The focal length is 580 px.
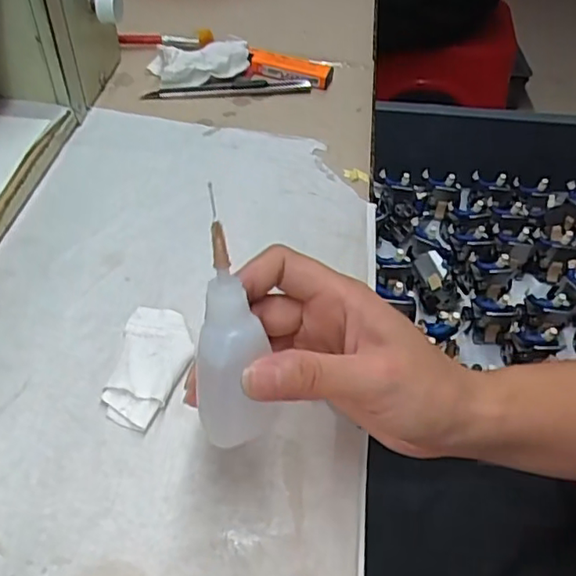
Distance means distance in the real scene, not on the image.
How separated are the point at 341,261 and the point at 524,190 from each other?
0.473m

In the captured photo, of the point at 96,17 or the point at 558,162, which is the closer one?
the point at 96,17

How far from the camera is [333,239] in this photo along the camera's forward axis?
368mm

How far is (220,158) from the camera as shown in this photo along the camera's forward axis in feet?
1.365

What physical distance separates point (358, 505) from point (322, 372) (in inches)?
2.93

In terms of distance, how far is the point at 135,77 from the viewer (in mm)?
487

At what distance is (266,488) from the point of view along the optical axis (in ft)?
0.860

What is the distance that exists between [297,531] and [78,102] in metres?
0.340

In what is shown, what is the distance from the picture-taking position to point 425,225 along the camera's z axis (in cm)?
72.1

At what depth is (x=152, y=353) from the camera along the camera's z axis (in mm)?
298

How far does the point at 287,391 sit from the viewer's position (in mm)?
222

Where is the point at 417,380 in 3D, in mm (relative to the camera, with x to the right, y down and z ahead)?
(51, 36, 229)

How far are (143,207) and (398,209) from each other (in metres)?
0.390

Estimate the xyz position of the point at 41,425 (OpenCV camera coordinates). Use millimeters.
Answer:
(-117, 65, 276)

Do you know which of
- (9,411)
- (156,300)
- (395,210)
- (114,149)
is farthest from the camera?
(395,210)

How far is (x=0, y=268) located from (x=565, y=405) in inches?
12.15

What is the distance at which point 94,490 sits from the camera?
25.7 centimetres

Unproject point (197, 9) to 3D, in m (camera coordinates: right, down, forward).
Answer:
(-0.102, -0.316, 0.660)

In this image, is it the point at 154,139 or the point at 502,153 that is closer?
the point at 154,139

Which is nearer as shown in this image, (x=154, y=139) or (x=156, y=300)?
(x=156, y=300)

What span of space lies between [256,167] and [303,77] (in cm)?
12.3

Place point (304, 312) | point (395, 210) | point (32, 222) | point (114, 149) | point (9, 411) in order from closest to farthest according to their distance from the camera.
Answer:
point (304, 312), point (9, 411), point (32, 222), point (114, 149), point (395, 210)

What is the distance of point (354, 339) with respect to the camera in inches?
9.49
